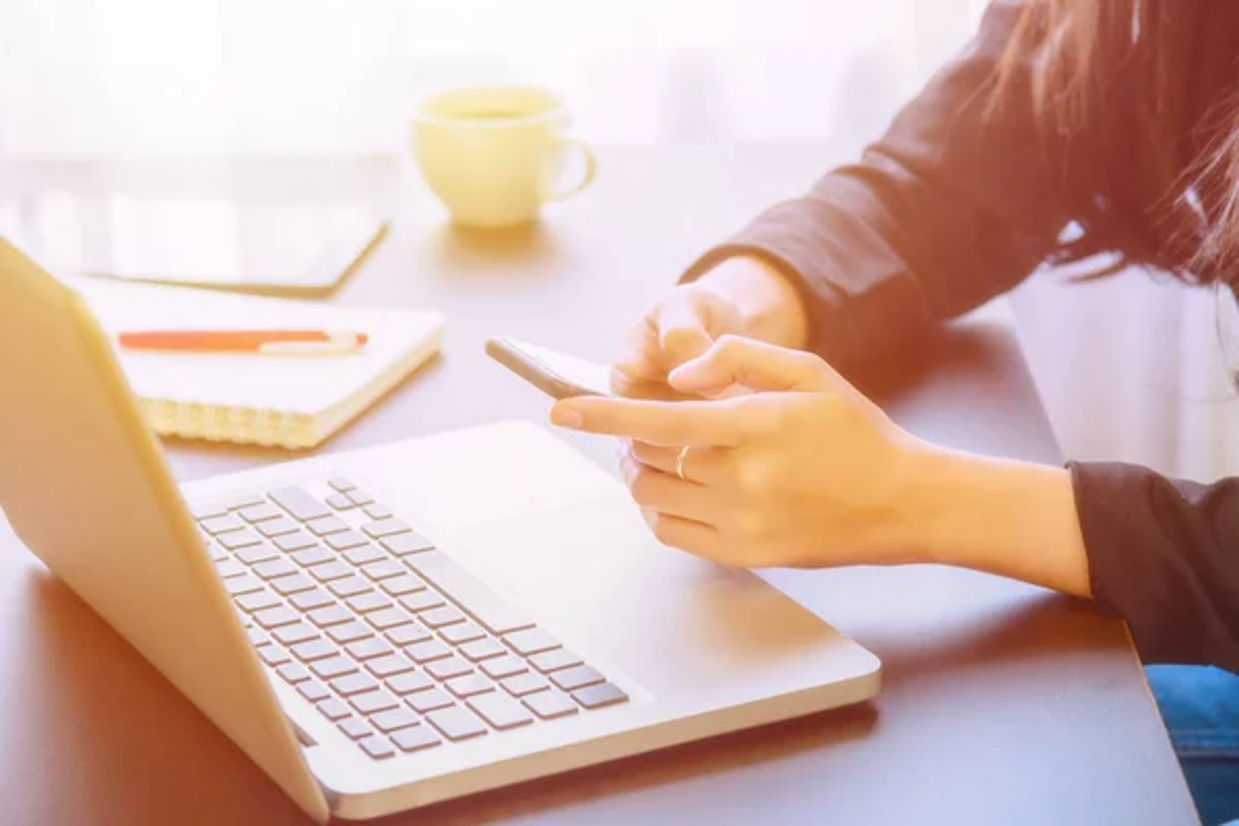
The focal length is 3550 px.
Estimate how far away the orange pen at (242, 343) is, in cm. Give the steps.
Edges: (117, 343), (366, 343)
Actual span parallel to the image plane ~ 14.0 cm
Span in pixels = 366 - 117 = 249 px
Distance from the camera = focal length * actual span / span in pixels = 3550 * 14.0 / 249 = 199.6 cm
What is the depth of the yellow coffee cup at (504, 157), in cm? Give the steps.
Edges: (413, 157), (595, 157)
Actual span parallel to the image plane ~ 11.3 cm
Span in pixels = 595 - 413 = 182 px
Distance from the camera = focal length * actual span / span in pixels = 3550 * 11.3 / 182 = 220.4 cm
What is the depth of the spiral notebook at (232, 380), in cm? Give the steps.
Edges: (63, 282), (443, 318)
Actual span parallel to the image plane ~ 21.2 cm
Span in pixels = sqrt((443 - 63)**2 + (318 - 282)**2) = 382 px
Distance from the camera = focal length * actual span / span in pixels = 3550 * 21.2 / 382 = 197.0 cm
